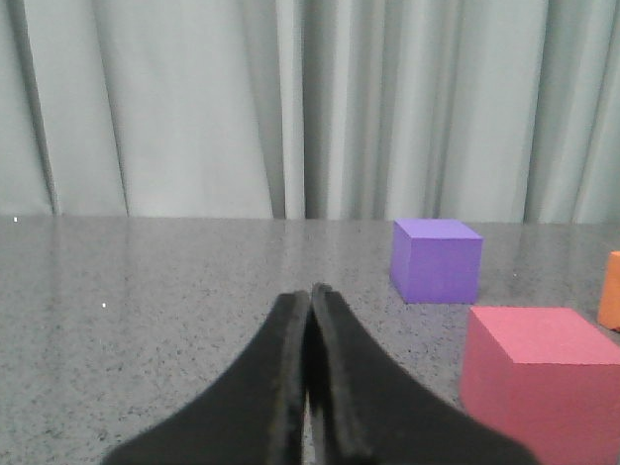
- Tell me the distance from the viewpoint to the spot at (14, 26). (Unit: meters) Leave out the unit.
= 0.597
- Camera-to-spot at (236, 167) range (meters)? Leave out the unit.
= 0.655
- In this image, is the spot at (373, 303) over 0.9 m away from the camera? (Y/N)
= N
